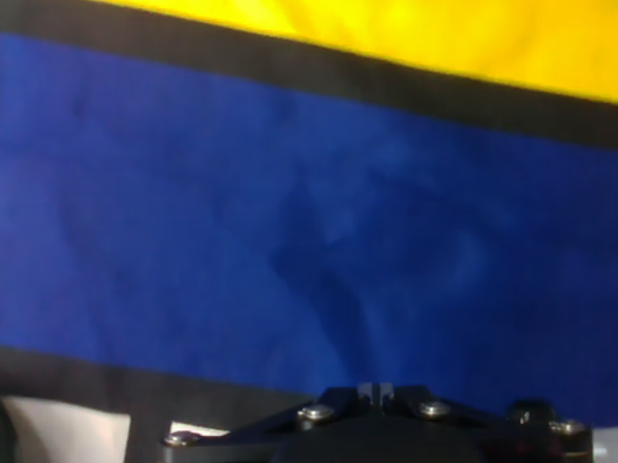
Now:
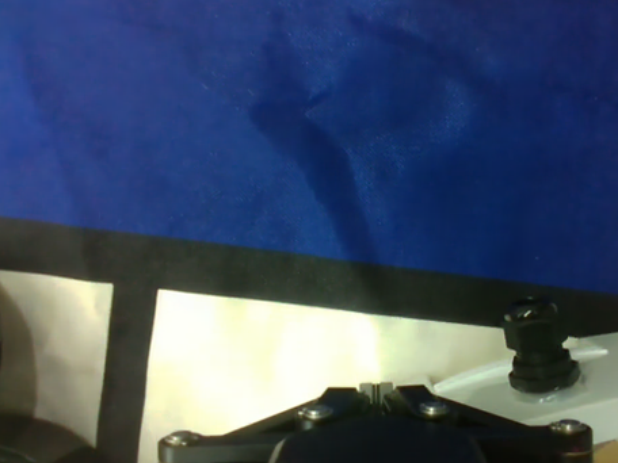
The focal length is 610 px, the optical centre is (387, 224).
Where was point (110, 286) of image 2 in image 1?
[127, 418]
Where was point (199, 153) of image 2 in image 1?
[218, 295]
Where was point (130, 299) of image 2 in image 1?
[146, 431]
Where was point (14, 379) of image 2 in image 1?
out of view
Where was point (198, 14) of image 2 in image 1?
[225, 164]
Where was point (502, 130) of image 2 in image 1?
[512, 280]
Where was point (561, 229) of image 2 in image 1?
[569, 379]
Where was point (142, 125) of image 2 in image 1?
[166, 267]
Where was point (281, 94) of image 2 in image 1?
[299, 240]
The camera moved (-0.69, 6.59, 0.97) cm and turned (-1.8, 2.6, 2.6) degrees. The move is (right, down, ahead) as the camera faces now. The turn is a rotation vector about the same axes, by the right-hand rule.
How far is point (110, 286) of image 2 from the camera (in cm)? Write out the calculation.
Same point in image 1: (127, 418)
Lens distortion: small
Without the rotation = (127, 418) rotated by (1.8, -2.6, -2.6) degrees = (105, 413)
Shift in y = 413 − 286 = 127 px
Pixels from centre = 413 − 224 = 189 px
Depth = (focal length × move down − pixels from centre × move ahead) ÷ shift = (610 × 6.59 − 189 × 0.97) ÷ 127 = (4019.9 − 183.33) ÷ 127 = 3836.57 ÷ 127 = 30.2 cm
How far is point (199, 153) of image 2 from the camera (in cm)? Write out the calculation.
Same point in image 1: (218, 295)
Lens distortion: small
Without the rotation = (218, 295) rotated by (1.8, -2.6, -2.6) degrees = (191, 285)
Shift in y = 285 − 153 = 132 px
Pixels from centre = 285 − 224 = 61 px
Depth = (focal length × move down − pixels from centre × move ahead) ÷ shift = (610 × 6.59 − 61 × 0.97) ÷ 132 = (4019.9 − 59.17) ÷ 132 = 3960.73 ÷ 132 = 30.0 cm
